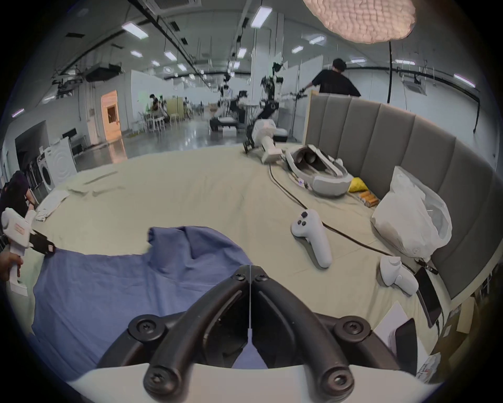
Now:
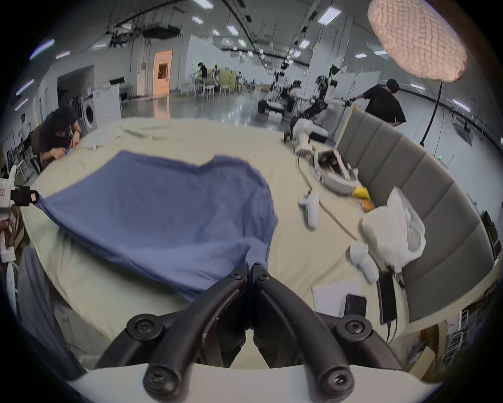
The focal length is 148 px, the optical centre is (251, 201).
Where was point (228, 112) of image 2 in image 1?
[184, 140]
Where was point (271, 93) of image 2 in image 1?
[219, 109]
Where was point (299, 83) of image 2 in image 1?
[244, 92]
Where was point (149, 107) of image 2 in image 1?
[105, 154]
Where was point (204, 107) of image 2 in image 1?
[158, 141]
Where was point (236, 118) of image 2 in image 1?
[193, 143]
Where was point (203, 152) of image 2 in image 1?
[147, 198]
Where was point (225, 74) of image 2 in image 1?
[172, 103]
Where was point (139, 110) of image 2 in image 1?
[96, 160]
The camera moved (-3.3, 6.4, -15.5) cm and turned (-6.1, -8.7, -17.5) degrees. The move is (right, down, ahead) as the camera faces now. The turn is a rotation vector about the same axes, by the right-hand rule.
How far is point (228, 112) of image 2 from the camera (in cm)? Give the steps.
In image 1: (184, 140)
Lens distortion: too large to triangulate
Depth ~ 300.1 cm
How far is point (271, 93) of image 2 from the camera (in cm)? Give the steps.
In image 1: (219, 109)
Lens distortion: too large to triangulate
Depth ~ 320.6 cm
